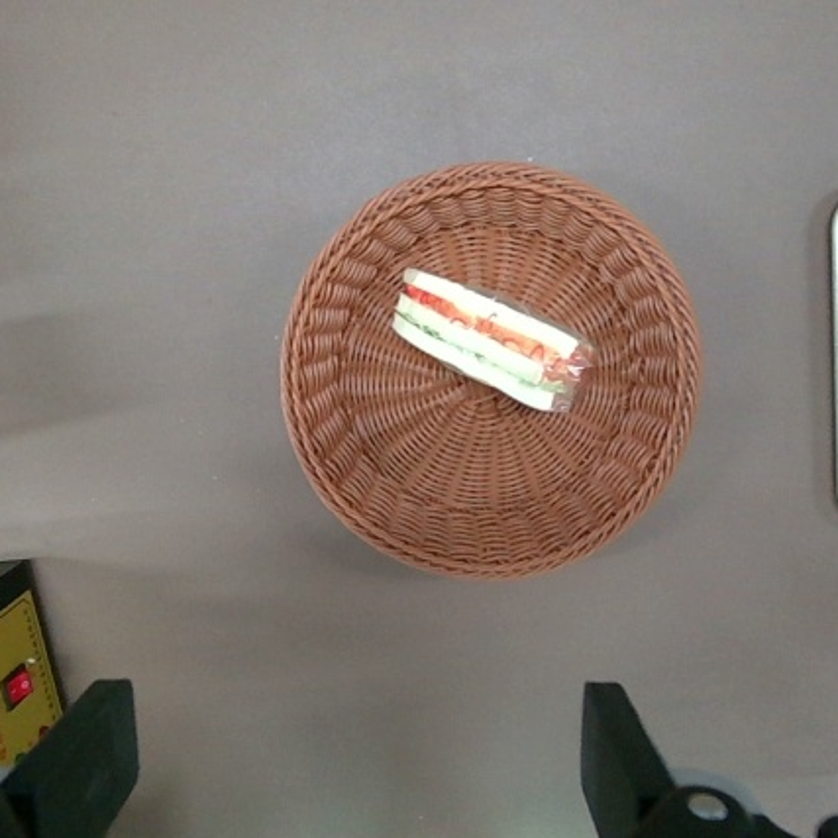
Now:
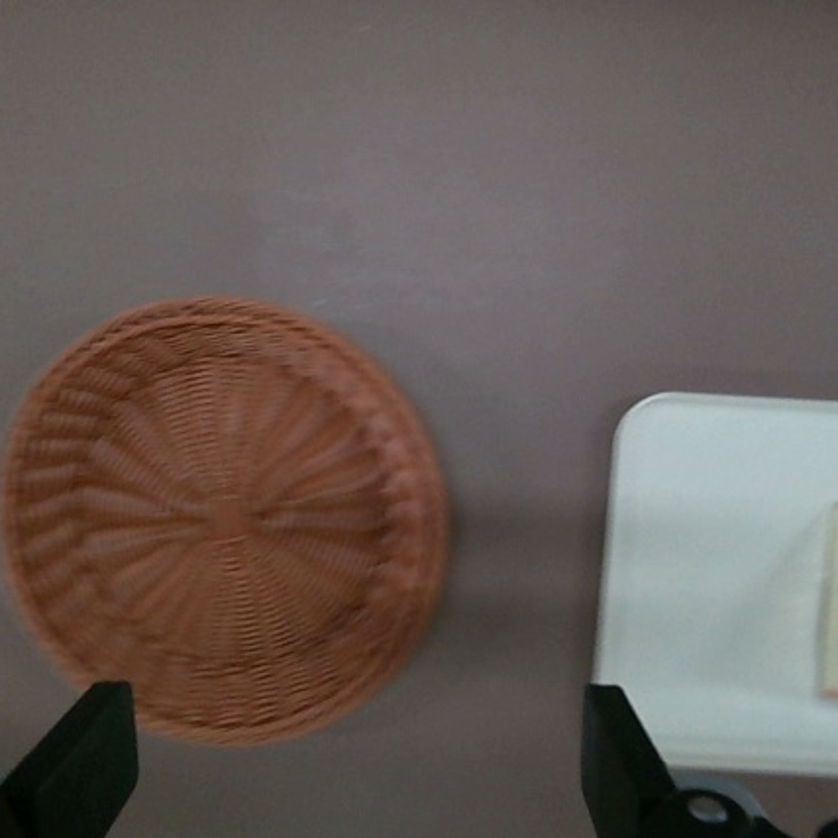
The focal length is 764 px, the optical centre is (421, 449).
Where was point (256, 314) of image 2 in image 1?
[497, 174]
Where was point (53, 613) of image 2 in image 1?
[347, 491]
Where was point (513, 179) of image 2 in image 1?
out of view
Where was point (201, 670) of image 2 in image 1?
[479, 520]
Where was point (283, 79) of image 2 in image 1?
out of view
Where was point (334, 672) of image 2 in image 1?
[606, 495]
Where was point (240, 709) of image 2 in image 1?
[528, 544]
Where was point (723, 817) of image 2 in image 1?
on the gripper
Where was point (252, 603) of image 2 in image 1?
[515, 451]
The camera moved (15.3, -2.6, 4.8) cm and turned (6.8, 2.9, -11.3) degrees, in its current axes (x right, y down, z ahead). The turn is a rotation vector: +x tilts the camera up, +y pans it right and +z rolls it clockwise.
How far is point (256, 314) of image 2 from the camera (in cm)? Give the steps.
In image 1: (497, 174)
Lens distortion: small
Corrected for the turn = (497, 174) rotated by (-6.8, -2.9, 11.3) degrees = (498, 289)
Disparity in x = 498 - 256 = 242 px
Pixels from centre = 498 - 421 = 77 px
Depth = (focal length * move right - pixels from centre * move ahead) / disparity = (764 * 15.3 - 77 * 4.8) / 242 = (11689.2 - 369.6) / 242 = 11319.6 / 242 = 46.8 cm
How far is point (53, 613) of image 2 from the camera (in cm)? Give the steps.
In image 1: (347, 491)
Lens distortion: small
Corrected for the turn = (347, 491) rotated by (-6.8, -2.9, 11.3) degrees = (291, 563)
Disparity in x = 291 - 53 = 238 px
Pixels from centre = 291 - 421 = -130 px
Depth = (focal length * move right - pixels from centre * move ahead) / disparity = (764 * 15.3 - (-130) * 4.8) / 238 = (11689.2 - (-624)) / 238 = 12313.2 / 238 = 51.7 cm
